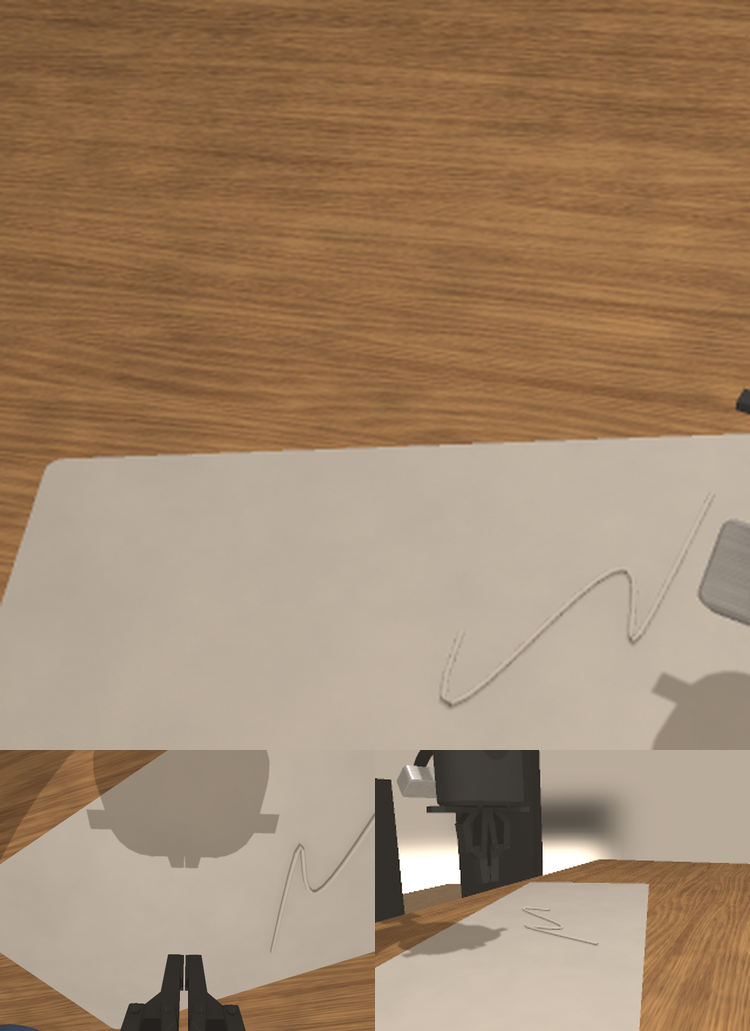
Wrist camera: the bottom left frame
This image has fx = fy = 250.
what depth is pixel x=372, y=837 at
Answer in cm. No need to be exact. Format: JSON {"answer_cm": 18}
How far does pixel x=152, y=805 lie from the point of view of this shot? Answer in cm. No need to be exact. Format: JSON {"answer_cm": 17}
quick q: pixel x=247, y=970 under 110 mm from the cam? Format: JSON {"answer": false}
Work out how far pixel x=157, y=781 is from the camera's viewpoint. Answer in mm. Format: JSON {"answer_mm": 162}
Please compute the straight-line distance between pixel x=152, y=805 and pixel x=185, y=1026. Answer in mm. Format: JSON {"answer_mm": 303}
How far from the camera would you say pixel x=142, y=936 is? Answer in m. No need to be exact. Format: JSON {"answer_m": 0.24}
